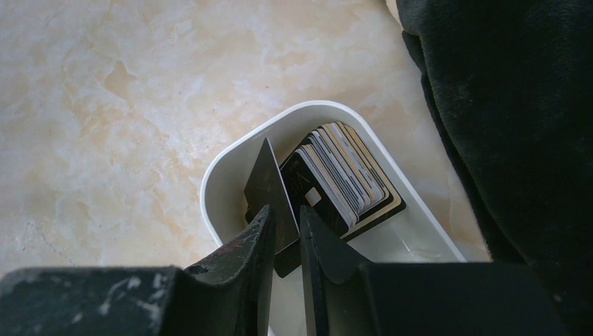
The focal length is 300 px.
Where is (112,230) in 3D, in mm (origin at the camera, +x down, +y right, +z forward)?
(51, -155, 253)

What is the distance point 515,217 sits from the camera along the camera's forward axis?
6.91 inches

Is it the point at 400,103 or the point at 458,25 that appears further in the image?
the point at 400,103

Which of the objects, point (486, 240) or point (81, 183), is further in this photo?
point (81, 183)

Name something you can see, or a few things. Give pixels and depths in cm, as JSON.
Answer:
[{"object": "dark credit card", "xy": [269, 185], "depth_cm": 17.2}, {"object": "white tray", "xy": [210, 176], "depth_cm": 17.0}]

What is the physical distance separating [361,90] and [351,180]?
4.37 inches

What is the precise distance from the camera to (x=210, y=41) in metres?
0.282

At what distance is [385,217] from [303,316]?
0.336 feet

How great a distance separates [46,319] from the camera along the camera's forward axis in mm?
30

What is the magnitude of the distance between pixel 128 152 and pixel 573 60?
0.304 m

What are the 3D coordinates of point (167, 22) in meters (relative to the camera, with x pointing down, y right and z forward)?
(-0.144, -0.126, 0.293)

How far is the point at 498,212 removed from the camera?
7.14 inches

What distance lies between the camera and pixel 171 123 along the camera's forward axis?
268 millimetres

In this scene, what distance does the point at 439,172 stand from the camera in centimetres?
23.1

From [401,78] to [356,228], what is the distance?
138 millimetres

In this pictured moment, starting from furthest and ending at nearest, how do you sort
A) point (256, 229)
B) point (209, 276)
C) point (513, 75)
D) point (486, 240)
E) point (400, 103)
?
1. point (400, 103)
2. point (486, 240)
3. point (513, 75)
4. point (256, 229)
5. point (209, 276)

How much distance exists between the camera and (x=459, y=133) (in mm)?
177

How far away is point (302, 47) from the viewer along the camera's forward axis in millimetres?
269
